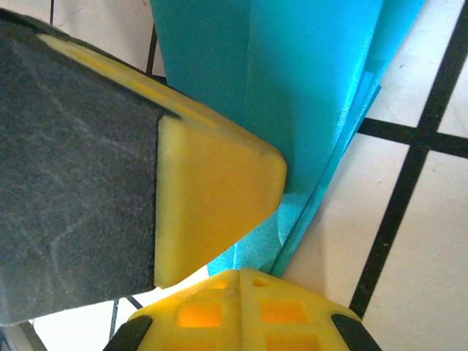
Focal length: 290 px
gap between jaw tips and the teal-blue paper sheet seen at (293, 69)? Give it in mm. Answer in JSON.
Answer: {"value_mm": 67}
